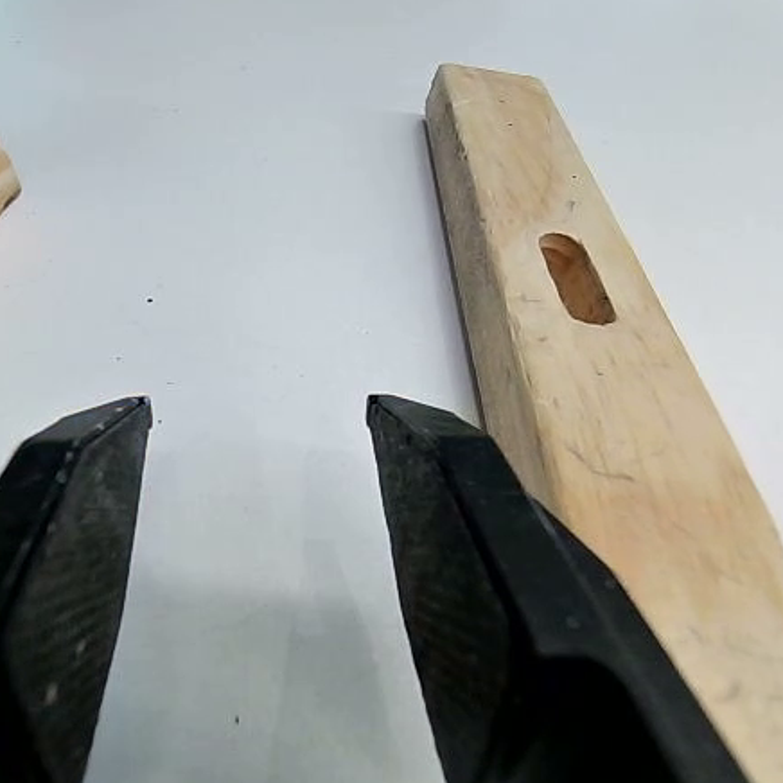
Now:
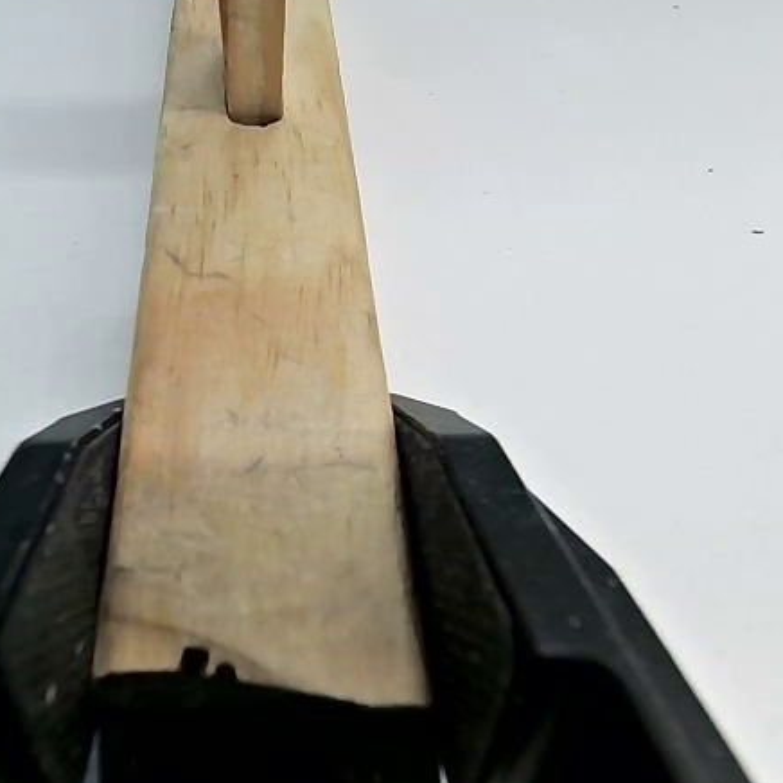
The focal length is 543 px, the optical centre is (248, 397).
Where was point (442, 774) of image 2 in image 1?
on the gripper
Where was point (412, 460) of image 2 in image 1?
on the gripper
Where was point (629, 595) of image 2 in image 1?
on the gripper
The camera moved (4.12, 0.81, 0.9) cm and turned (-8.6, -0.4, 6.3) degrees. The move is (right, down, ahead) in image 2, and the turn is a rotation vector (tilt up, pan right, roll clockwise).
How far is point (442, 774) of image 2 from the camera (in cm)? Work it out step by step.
Same point in image 1: it moves with the camera, so can't triangulate
Estimated depth: about 6.2 cm
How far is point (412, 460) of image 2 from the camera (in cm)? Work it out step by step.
Same point in image 1: it moves with the camera, so can't triangulate
Estimated depth: about 7.4 cm
